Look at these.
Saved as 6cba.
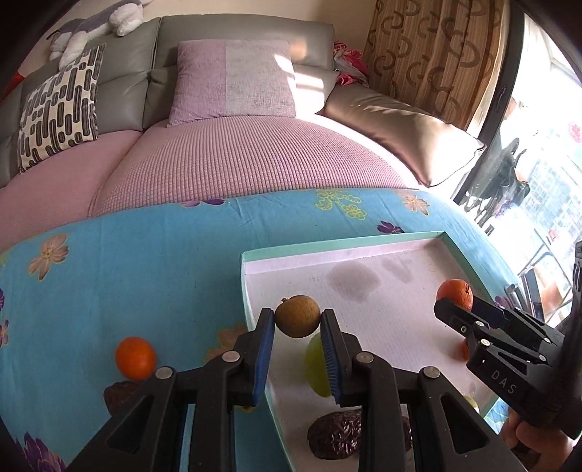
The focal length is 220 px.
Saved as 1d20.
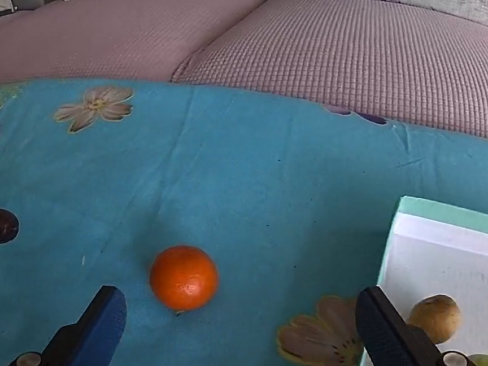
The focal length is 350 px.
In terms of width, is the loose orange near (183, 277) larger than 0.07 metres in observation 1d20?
No
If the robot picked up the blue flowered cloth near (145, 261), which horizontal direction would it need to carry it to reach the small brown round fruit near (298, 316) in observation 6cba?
right
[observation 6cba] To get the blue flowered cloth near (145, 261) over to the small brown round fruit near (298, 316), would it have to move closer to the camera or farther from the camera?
closer
